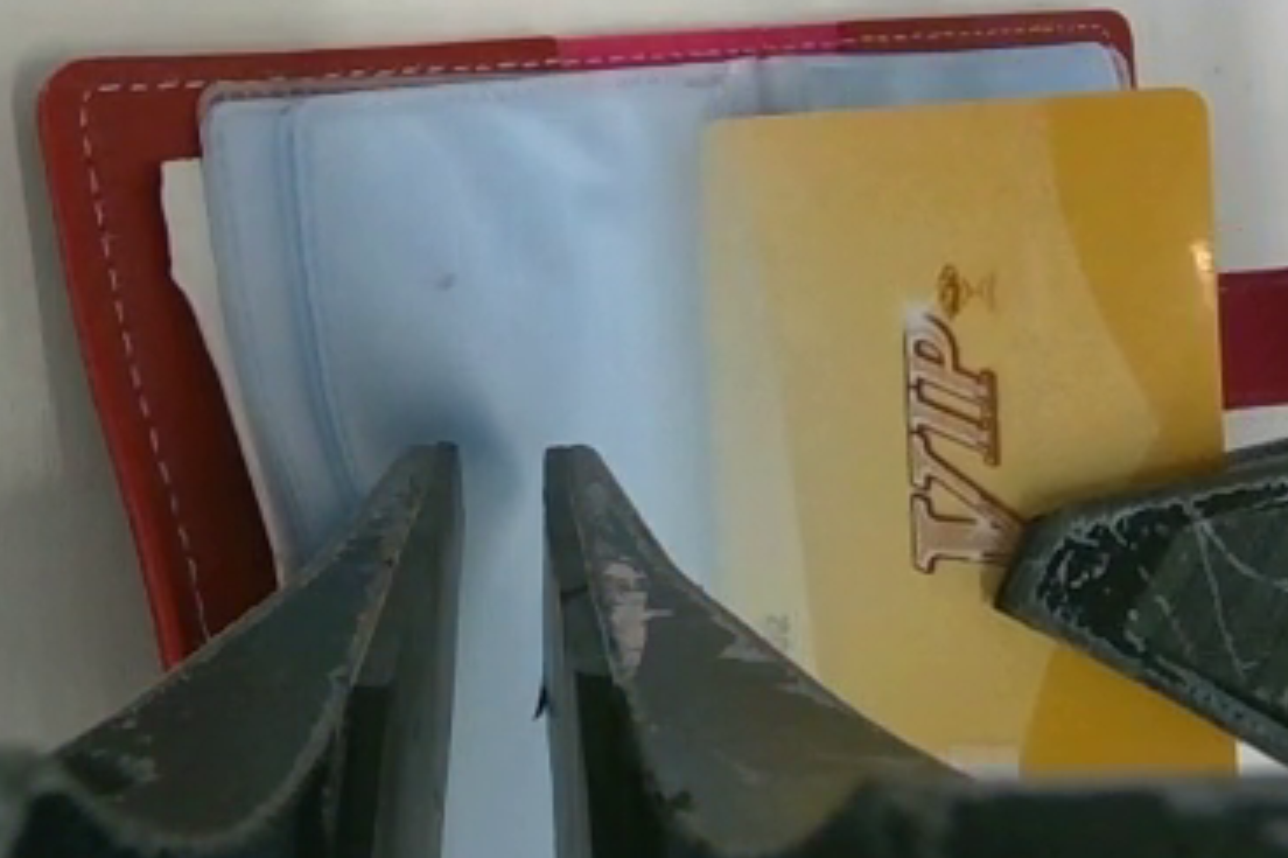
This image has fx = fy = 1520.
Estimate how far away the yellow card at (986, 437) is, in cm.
16.6
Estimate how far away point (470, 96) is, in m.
0.156
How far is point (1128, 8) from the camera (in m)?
0.227
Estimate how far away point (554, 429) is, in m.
0.161
